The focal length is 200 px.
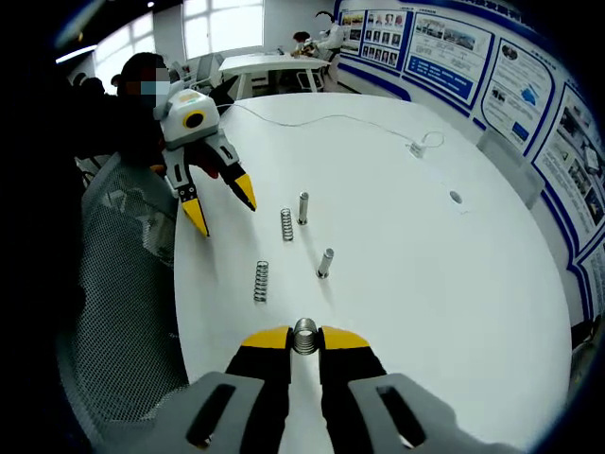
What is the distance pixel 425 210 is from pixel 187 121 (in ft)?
1.379

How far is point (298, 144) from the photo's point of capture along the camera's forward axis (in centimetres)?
43.7

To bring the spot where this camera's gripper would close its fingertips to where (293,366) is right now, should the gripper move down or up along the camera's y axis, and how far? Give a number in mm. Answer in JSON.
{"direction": "down", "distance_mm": 91}

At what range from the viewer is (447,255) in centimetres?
28.9

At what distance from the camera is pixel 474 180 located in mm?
448

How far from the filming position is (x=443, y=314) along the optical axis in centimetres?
23.1

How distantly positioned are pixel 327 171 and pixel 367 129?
27.2cm

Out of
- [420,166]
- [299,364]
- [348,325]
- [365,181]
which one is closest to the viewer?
[299,364]

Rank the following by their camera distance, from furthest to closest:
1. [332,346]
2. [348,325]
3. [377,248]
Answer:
[377,248] > [348,325] > [332,346]

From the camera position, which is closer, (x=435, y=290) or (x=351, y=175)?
(x=435, y=290)

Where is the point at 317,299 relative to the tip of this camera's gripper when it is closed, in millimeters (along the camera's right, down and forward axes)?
(10, 21, 118)

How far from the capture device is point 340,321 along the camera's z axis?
22.9 centimetres

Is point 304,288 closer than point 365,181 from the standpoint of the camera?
Yes

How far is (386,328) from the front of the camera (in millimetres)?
223

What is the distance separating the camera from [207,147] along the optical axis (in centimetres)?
22.3

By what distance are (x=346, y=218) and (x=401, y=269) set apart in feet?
0.393

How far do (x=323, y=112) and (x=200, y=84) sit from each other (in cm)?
233.6

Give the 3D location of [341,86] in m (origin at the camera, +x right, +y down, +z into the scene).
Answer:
(0.728, -3.012, 3.219)

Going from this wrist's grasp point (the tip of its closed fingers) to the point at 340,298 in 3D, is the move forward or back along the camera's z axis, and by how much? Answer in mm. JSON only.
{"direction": "forward", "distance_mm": 120}

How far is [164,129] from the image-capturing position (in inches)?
6.50

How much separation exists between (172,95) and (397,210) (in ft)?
1.295

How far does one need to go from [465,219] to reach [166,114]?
56.5cm

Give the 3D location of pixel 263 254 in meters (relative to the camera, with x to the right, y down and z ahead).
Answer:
(-0.060, 0.029, 0.274)

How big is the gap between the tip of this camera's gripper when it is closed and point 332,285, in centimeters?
13.3

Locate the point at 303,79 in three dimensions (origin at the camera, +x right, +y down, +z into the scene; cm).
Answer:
(-2.4, -177.7, 180.1)

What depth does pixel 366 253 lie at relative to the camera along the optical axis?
0.936 ft

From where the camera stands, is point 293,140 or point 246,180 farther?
point 293,140
